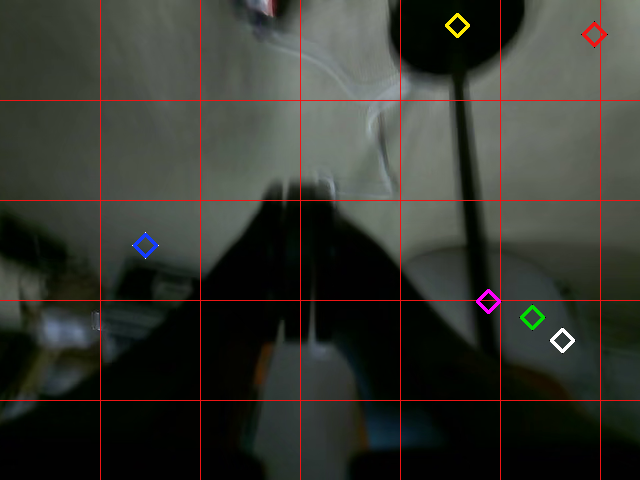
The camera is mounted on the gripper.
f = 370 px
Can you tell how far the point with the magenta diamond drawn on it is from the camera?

Roughly 11.0 in.

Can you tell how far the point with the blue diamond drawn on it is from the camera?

Roughly 61.6 in.

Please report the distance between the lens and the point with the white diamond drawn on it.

Roughly 42.4 in.

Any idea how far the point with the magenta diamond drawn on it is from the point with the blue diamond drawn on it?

Roughly 61.6 in.

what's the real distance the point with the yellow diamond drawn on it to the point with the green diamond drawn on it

Roughly 32.8 in.

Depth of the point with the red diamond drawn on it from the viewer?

Roughly 24.2 in.

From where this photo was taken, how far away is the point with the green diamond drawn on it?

Roughly 42.3 in.

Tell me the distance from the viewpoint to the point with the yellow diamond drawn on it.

Roughly 24.2 in.

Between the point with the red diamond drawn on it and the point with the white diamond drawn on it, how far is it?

Roughly 32.2 in.

